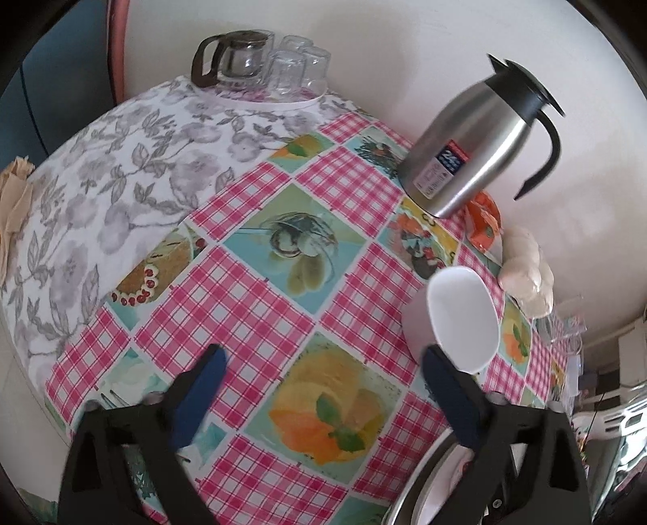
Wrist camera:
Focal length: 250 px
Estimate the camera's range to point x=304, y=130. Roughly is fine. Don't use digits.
Thirty-three centimetres.
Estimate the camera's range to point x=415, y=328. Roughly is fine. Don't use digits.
Twenty-three centimetres.
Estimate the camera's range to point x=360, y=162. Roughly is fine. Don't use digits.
Thirty-four centimetres.
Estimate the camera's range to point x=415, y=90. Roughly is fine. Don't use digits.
Thirty-six centimetres.
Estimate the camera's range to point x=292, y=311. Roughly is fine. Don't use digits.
Twenty-two centimetres.
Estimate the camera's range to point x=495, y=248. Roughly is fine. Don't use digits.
Thirty-four centimetres.
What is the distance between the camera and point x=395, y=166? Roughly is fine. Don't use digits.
Thirty-seven centimetres.
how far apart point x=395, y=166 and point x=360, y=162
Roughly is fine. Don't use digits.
Seven centimetres.
